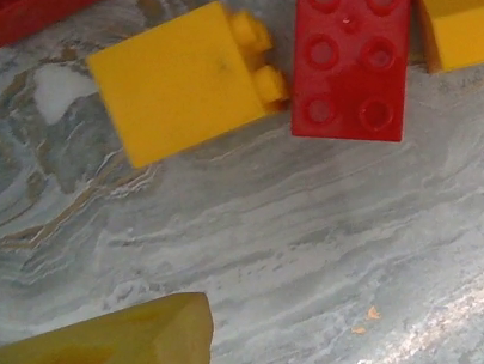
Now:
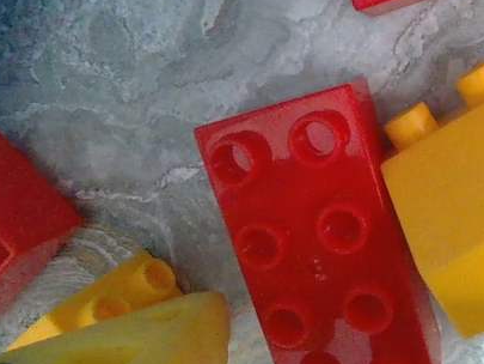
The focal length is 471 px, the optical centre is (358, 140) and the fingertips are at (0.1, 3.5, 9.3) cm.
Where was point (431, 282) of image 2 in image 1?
[436, 24]
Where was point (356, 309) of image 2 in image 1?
[372, 53]
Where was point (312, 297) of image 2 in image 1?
[345, 38]
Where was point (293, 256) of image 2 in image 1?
[343, 4]
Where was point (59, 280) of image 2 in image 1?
[112, 14]
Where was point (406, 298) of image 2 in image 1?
[405, 56]
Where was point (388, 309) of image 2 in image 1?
[393, 56]
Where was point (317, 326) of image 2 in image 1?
[341, 59]
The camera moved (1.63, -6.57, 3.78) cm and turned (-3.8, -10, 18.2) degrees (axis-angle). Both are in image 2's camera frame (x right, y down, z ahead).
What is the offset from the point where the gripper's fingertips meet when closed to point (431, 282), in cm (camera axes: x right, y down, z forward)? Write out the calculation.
Match in image 1: (436, 24)
Lens distortion: small
With the camera's turn undone = (436, 24) rotated by (3.8, 10, -18.2) degrees = (476, -48)
Disparity in y = -48 − 282 = -330 px
Pixels from centre = -48 − 140 = -188 px
Depth = (focal length × move down − pixels from centre × move ahead) / disparity = (471 × (-6.57) − (-188) × 3.78) / (-330) = (-3094.47 − (-710.64)) / (-330) = -2383.83 / (-330) = 7.2 cm
Right of the camera = (x − centre x) × depth / focal length = (431 − 358) × 7.2 / 471 = 1.1 cm
Down from the camera = (y − centre y) × depth / focal length = (282 − 140) × 7.2 / 471 = 2.2 cm
Offset = (right, down, depth) − fingertips = (1.1, 2.2, 7.2) − (0.1, 3.5, 9.3) = (1.0, -1.3, -2.1) cm
Would closing now pinch that exact spot? no
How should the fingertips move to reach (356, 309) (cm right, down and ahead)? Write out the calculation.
Match in image 1: (372, 53)
Lens distortion: small
With the camera's turn undone = (372, 53) rotated by (3.8, 10, -18.2) degrees = (421, 6)
Disparity in y = 6 − 309 = -303 px
Pixels from centre = 6 − 140 = -134 px
Depth = (focal length × move down − pixels from centre × move ahead) / disparity = (471 × (-6.57) − (-134) × 3.78) / (-303) = (-3094.47 − (-506.52)) / (-303) = -2587.95 / (-303) = 8.5 cm
Right of the camera = (x − centre x) × depth / focal length = (356 − 358) × 8.5 / 471 = 0.0 cm
Down from the camera = (y − centre y) × depth / focal length = (309 − 140) × 8.5 / 471 = 3.0 cm
Offset = (right, down, depth) − fingertips = (0.0, 3.0, 8.5) − (0.1, 3.5, 9.3) = (-0.1, -0.5, -0.8) cm
Would closing now pinch that exact spot? yes
